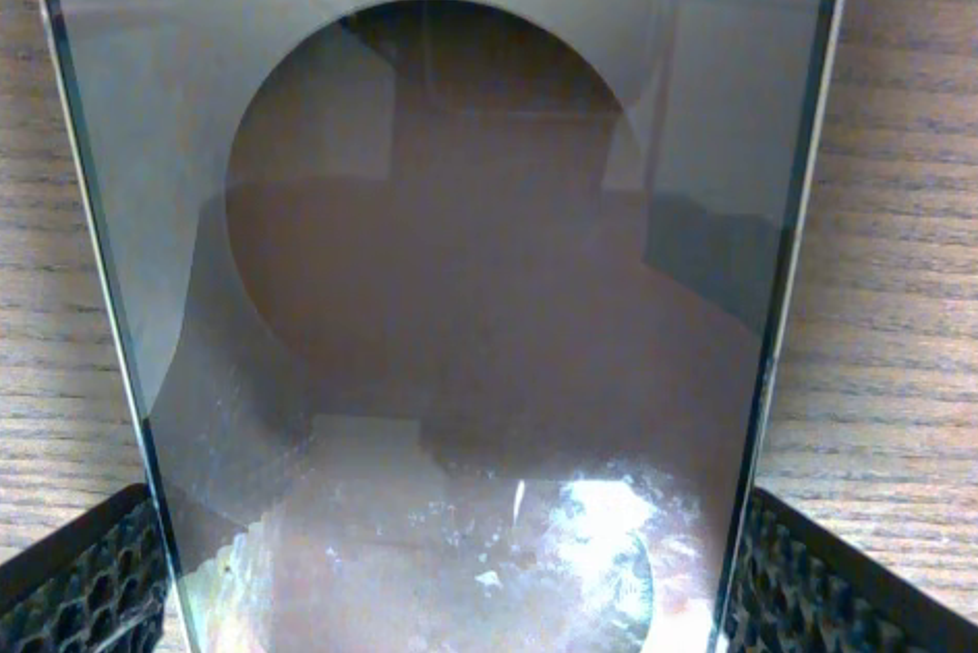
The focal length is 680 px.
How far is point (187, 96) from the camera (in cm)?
7.7
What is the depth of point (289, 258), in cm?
8.3
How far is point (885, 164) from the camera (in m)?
0.08
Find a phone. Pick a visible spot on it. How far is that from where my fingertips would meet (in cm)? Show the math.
Where the fingertips would meet: at (439, 527), depth ≈ 9.5 cm
Phone: at (444, 129), depth ≈ 7.7 cm
Forward = object depth − fingertip depth = 7.7 − 9.5 = -1.8 cm
Right of the fingertips ≈ 0.1 cm
Down from the fingertips ≈ -5.2 cm
Straight-line distance = √(forward² + right² + down²) = √((-1.8)² + 0.1² + (-5.2)²) = 5.5 cm
